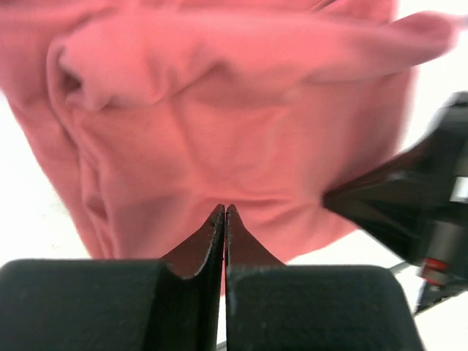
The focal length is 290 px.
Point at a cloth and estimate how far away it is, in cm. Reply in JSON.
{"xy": [161, 111], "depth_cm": 15.8}
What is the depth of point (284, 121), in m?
0.190
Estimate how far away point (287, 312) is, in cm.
3.0
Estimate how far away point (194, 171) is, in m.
0.182
